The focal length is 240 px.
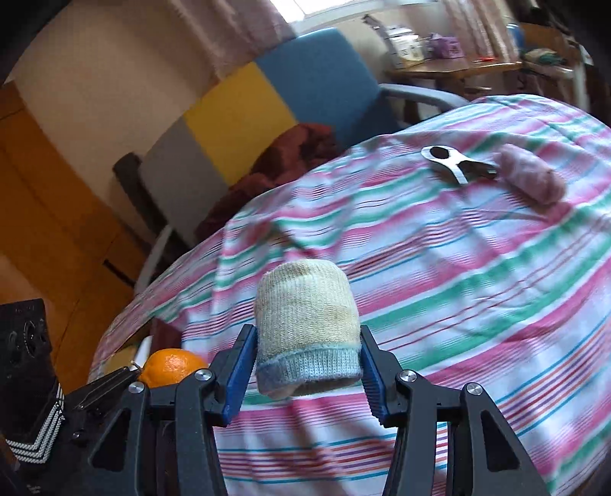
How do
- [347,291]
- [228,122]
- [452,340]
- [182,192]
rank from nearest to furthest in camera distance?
[347,291], [452,340], [228,122], [182,192]

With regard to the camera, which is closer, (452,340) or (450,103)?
(452,340)

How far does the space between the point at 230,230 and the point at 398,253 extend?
301mm

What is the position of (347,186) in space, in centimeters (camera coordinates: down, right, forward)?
(-12.1, 6.3, 33.1)

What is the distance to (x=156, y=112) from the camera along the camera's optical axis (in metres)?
0.819

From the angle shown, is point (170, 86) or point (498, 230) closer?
point (498, 230)

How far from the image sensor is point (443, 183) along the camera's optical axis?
23.6 centimetres

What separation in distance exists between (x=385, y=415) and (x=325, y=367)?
33 mm

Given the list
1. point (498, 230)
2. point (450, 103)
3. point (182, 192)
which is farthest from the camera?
point (182, 192)

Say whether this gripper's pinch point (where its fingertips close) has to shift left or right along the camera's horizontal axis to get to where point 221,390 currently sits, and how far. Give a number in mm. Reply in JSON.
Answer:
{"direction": "left", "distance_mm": 31}

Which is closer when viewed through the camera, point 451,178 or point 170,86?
point 451,178

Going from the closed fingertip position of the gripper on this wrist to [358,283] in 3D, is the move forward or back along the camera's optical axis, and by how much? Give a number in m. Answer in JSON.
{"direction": "forward", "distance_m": 0.088}

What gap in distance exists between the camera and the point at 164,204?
936 mm

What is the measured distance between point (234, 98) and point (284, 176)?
19.36 inches

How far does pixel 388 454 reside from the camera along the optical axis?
0.107 metres

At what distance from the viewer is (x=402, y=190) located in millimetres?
268

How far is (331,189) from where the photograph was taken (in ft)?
1.134

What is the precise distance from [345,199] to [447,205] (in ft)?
0.457

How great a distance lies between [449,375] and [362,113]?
90.5cm

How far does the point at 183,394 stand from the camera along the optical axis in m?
0.065

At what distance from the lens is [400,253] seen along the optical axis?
213 millimetres

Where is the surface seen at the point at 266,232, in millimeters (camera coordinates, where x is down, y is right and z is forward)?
(-50, -55, 337)

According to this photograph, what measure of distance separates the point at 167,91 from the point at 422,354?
1358 millimetres

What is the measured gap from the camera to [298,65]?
2.085 ft

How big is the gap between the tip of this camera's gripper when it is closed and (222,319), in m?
0.192

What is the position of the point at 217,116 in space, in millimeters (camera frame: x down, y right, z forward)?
(-593, -342, 737)

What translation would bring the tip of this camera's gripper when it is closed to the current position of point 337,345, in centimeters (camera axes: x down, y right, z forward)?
(-0.4, 1.3, -3.4)
